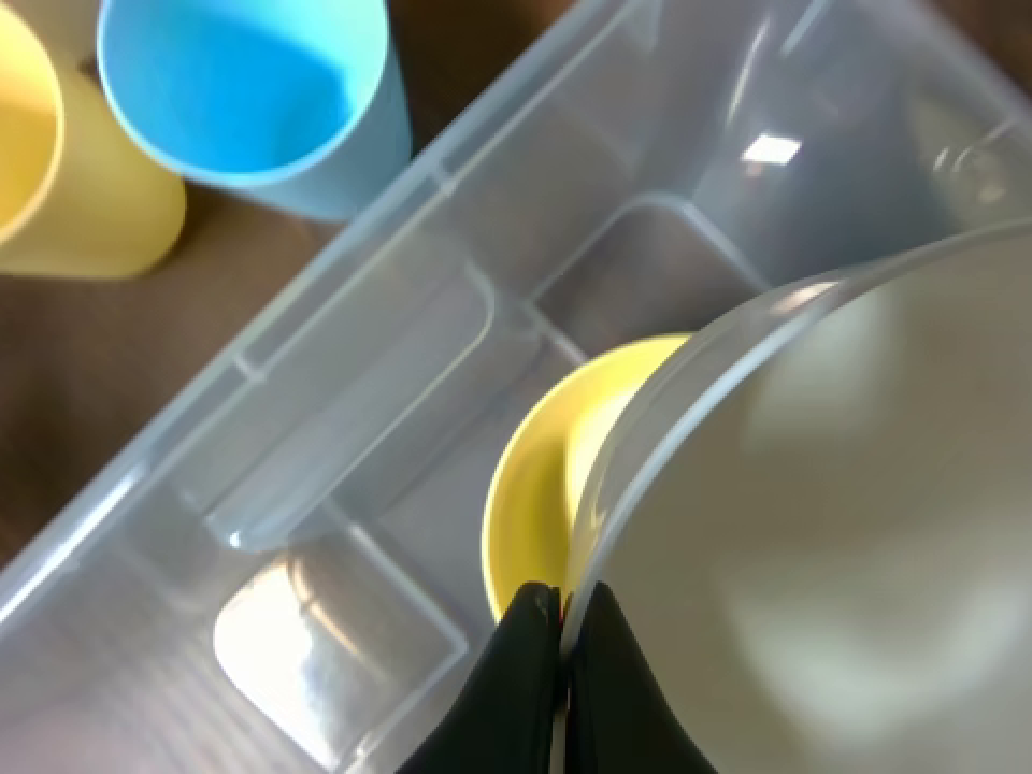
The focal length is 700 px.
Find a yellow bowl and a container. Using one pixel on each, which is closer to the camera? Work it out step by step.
Yellow bowl: at (560, 433), depth ~ 22.6 cm
Container: at (590, 218), depth ~ 26.1 cm
Compare the depths: 22.6 < 26.1
Closer: yellow bowl
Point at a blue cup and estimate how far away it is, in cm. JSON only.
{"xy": [254, 93], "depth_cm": 22.9}
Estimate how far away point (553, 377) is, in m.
0.261
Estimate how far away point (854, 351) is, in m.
0.128
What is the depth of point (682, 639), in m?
0.130
